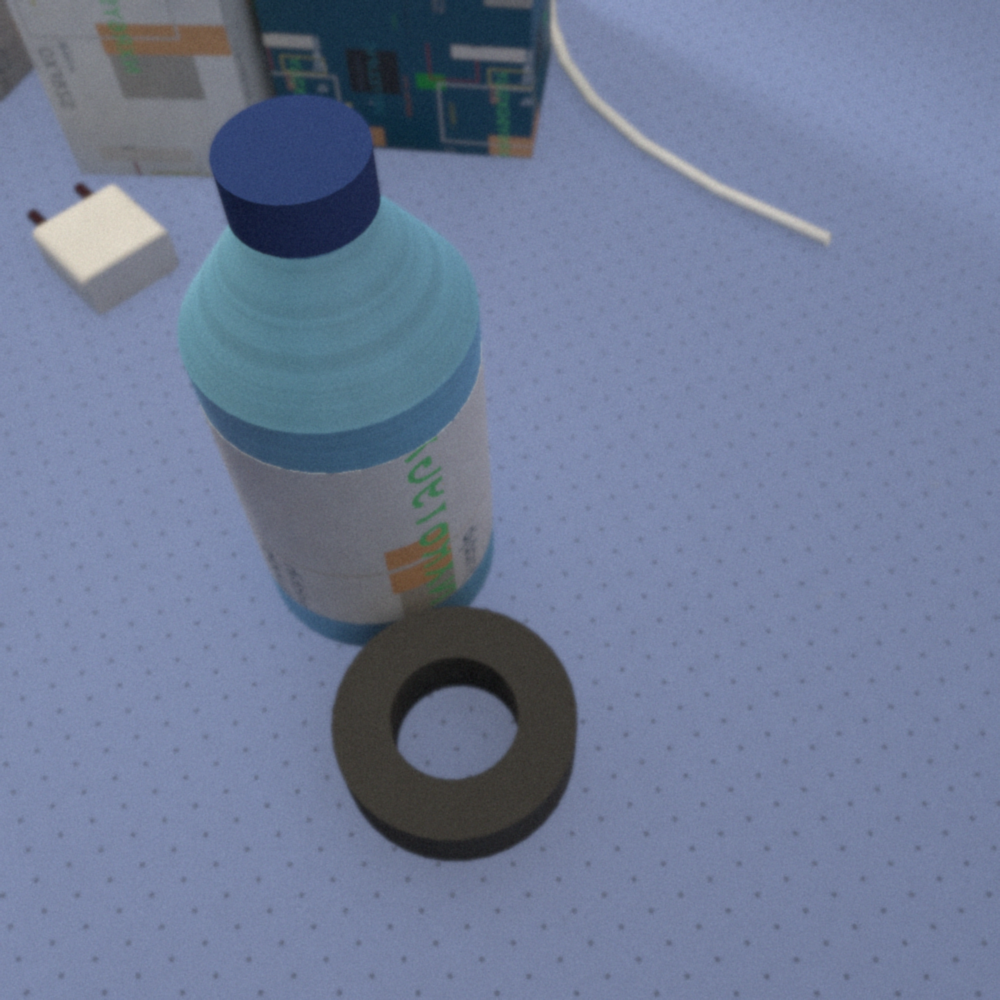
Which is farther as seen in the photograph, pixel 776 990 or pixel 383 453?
pixel 776 990

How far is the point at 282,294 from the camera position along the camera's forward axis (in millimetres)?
215

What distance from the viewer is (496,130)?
405mm

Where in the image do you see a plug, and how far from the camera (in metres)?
[105, 247], 0.371 metres

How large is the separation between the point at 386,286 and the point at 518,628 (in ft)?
0.35

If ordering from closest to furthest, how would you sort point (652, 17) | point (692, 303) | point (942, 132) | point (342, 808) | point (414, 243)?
point (414, 243)
point (342, 808)
point (692, 303)
point (942, 132)
point (652, 17)

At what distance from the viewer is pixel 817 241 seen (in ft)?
1.27

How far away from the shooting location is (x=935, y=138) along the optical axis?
0.41m

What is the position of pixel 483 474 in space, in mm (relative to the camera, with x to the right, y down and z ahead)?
(-4, -6, 281)

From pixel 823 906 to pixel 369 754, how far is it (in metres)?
0.12

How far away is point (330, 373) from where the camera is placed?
0.726ft

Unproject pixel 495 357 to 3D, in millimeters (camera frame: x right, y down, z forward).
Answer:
(-1, -46, 365)

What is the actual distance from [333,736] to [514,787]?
46 millimetres

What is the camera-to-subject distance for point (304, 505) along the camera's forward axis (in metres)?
0.25

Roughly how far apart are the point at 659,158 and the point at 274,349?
0.772ft

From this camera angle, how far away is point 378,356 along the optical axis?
0.731 feet

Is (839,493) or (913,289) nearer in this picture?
(839,493)

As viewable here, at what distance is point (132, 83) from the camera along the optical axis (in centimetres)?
38.1
